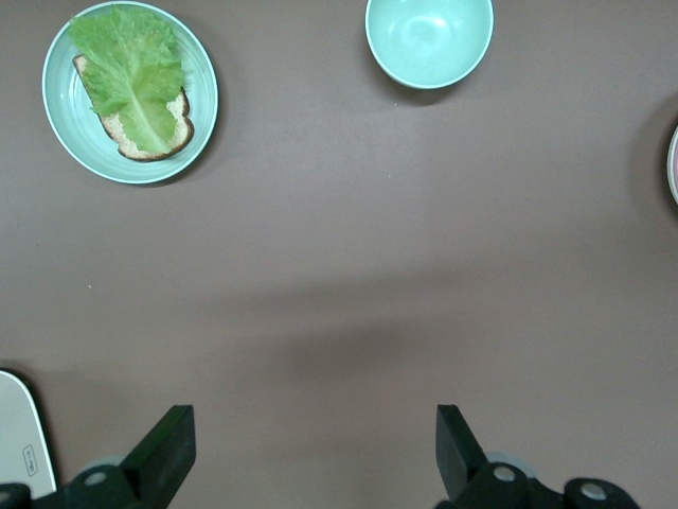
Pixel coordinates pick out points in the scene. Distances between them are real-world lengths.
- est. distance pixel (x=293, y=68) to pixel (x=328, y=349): 34.8 centimeters.
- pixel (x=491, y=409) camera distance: 54.6 centimeters.
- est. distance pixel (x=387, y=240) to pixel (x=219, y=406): 31.2 centimeters.
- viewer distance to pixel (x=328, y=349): 53.3 centimeters.
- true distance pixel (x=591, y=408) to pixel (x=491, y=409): 13.6 centimeters.
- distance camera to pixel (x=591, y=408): 54.6 centimeters.
